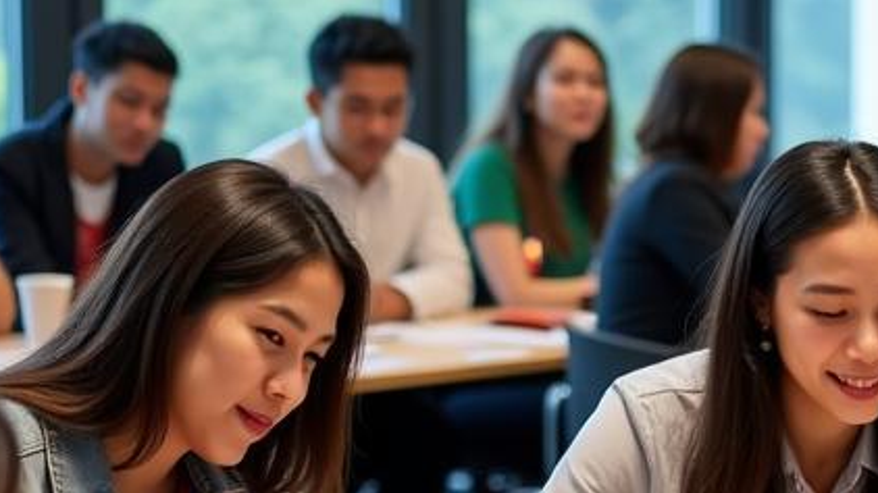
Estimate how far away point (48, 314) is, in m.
4.809
